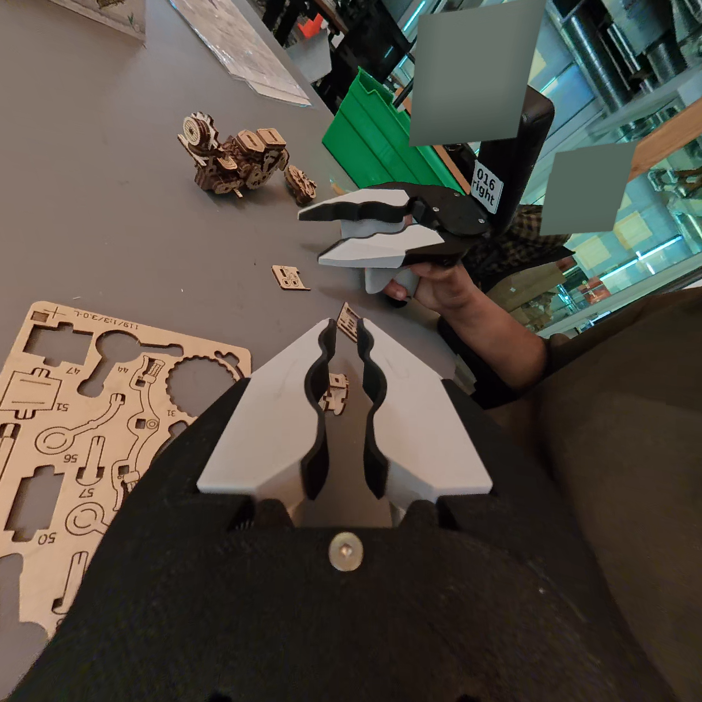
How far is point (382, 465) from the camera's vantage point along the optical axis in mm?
70

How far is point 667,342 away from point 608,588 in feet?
0.663

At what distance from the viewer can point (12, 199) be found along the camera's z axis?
132 mm

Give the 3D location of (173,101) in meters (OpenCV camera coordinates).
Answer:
(-0.150, -0.210, 0.249)

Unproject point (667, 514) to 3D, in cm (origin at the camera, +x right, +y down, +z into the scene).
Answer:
(18.4, 9.5, 17.1)

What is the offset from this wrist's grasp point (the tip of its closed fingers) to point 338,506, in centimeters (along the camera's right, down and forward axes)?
(-0.8, 10.4, 1.7)

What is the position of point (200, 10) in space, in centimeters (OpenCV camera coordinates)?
(-19.5, -44.2, 38.2)

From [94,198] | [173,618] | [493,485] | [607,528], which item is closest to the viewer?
[173,618]

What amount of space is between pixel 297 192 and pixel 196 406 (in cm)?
25.0

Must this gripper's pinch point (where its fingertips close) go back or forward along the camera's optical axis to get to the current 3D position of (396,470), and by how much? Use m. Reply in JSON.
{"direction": "back", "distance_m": 0.084}

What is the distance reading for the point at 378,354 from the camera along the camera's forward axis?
4.20 inches

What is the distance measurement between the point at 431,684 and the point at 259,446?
5.2cm

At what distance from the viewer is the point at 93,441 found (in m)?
0.109

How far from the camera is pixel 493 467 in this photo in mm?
69

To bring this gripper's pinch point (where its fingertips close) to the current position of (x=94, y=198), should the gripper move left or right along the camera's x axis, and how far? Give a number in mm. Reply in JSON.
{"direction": "left", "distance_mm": 138}

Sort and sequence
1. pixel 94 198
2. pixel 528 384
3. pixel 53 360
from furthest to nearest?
pixel 528 384, pixel 94 198, pixel 53 360

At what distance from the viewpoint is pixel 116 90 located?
20.8cm

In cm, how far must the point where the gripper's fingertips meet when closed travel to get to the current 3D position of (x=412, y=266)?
14.7

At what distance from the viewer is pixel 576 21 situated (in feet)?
13.090

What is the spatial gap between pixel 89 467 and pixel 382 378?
0.109 metres

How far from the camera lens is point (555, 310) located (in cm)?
419.0

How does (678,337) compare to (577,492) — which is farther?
(678,337)

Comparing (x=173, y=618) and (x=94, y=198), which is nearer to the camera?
(x=173, y=618)

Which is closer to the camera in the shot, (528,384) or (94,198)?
(94,198)

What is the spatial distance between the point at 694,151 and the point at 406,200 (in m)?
5.636

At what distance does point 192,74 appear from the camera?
0.957 feet

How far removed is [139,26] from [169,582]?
1.336 feet
